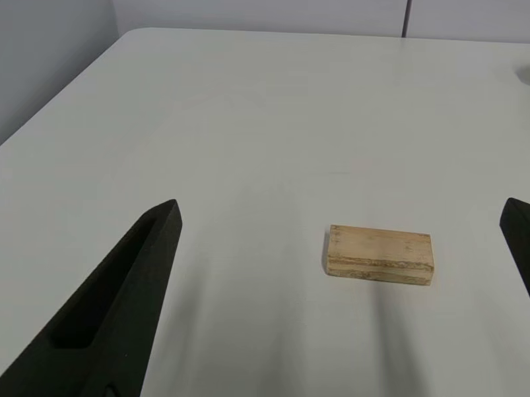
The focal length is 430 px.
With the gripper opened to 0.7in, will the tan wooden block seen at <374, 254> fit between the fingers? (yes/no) no
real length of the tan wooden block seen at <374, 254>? 2.3in
